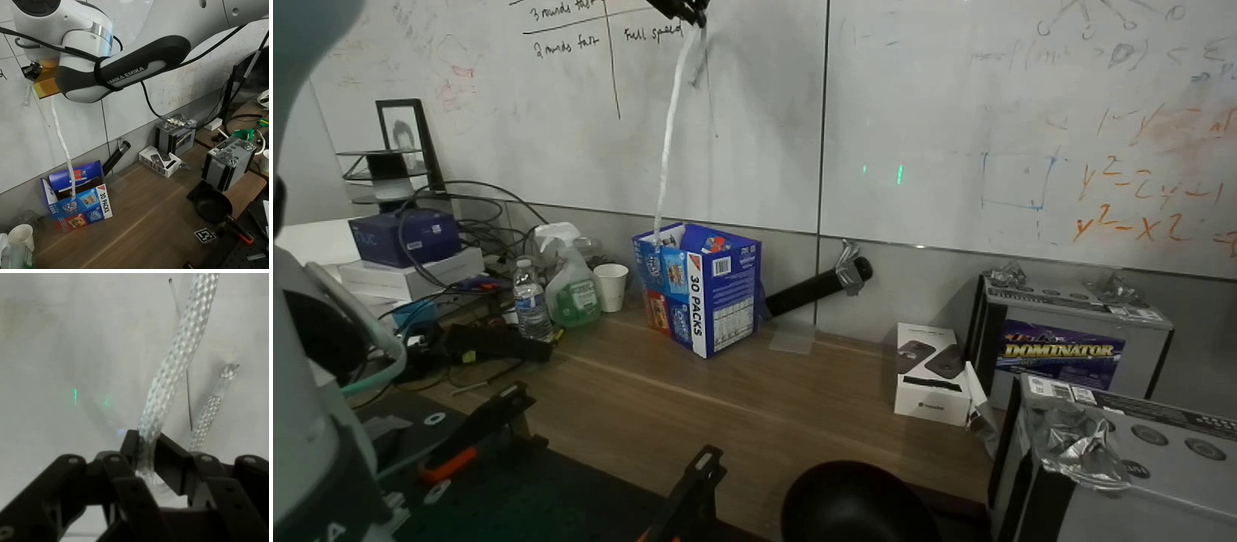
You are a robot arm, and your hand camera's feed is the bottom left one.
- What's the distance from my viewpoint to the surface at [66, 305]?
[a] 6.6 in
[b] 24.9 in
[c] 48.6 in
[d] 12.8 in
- [d] 12.8 in
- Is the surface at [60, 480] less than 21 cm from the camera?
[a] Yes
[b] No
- [a] Yes
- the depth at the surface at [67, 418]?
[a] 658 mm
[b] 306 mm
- [b] 306 mm
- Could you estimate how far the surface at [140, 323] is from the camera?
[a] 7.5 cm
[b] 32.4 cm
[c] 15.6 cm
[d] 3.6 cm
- [b] 32.4 cm
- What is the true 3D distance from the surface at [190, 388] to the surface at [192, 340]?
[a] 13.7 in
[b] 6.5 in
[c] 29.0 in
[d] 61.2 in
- [b] 6.5 in
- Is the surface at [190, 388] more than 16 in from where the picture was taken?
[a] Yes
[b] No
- [b] No
